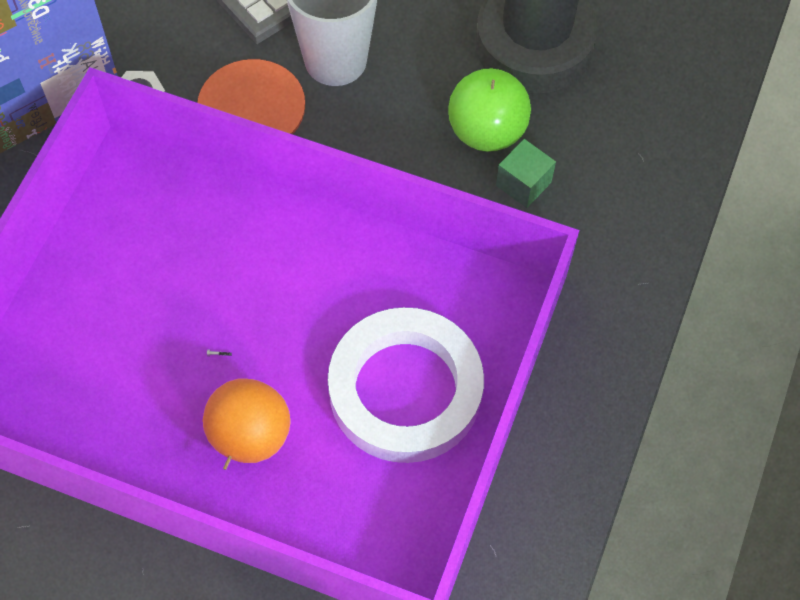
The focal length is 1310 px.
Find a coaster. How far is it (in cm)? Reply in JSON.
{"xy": [256, 94], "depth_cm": 109.9}
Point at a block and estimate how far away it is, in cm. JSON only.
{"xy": [525, 173], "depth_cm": 103.6}
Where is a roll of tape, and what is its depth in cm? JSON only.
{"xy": [414, 333], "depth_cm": 98.4}
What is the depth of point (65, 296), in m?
1.017
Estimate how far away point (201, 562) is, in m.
0.932
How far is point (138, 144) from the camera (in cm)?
107.8
